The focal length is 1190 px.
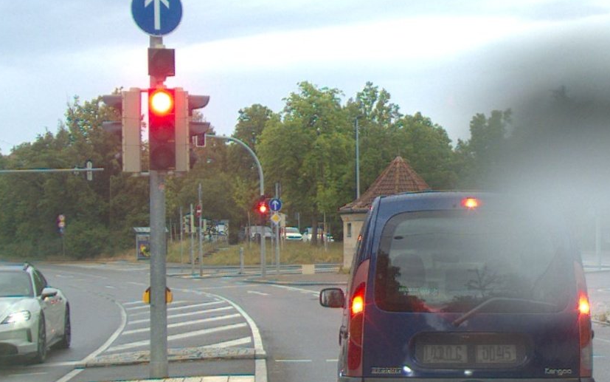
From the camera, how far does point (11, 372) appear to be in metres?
17.1

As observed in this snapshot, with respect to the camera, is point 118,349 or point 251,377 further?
point 118,349

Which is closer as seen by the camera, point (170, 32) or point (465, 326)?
point (465, 326)

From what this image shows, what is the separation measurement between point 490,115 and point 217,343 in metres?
60.6

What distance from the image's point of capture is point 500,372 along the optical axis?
696cm

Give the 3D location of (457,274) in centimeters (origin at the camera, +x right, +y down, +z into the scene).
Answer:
(91, 47, 706)

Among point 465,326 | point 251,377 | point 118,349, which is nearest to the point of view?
point 465,326

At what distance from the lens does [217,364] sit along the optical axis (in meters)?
15.4

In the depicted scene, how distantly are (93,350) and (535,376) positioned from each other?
13987 millimetres

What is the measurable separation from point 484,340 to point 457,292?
0.32m

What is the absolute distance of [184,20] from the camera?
1424cm

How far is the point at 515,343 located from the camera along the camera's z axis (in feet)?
23.0

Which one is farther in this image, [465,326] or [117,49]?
[117,49]

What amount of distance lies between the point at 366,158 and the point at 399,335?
71779 mm

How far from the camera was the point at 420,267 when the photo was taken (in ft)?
23.5

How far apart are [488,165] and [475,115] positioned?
3277 millimetres

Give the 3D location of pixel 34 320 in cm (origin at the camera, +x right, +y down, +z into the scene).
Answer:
(-379, 175, 1743)

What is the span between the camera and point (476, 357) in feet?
23.2

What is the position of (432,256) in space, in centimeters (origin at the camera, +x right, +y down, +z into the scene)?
(77, 38, 719)

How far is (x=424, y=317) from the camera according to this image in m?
7.00

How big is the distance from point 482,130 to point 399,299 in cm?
7147

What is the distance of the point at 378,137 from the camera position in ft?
262

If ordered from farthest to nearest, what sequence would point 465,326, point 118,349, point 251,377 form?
point 118,349
point 251,377
point 465,326
